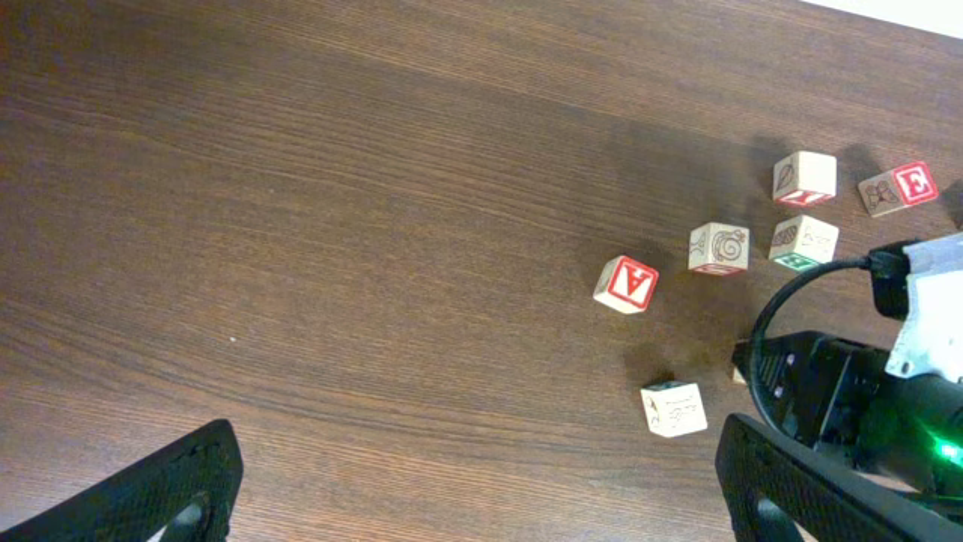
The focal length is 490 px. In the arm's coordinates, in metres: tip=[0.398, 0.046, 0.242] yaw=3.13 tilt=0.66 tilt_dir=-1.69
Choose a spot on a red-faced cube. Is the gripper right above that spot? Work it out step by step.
Red-faced cube: pixel (900, 188)
Where the gripper would land: (449, 391)
Gap right in the image ~ 0.339 m
Gap up in the image ~ 0.153 m
Image right, in the arm's axes = (cos(yaw), sin(yaw)) = (cos(3.13), sin(3.13)) = (-1.000, 0.012)
Image up, in the arm's axes = (-sin(yaw), cos(yaw)) = (-0.012, -1.000)
Move = gap right * image right + gap up * image up = 0.339 * (-1.000, 0.012) + 0.153 * (-0.012, -1.000) = (-0.341, -0.149) m
Goal = tip + move = (0.398, 0.046) + (-0.341, -0.149) = (0.057, -0.103) m
Distance to move = sqrt((-0.341)**2 + (-0.149)**2) = 0.372 m
Lined up (within 0.02 m)? 0.372 >= 0.02, so no
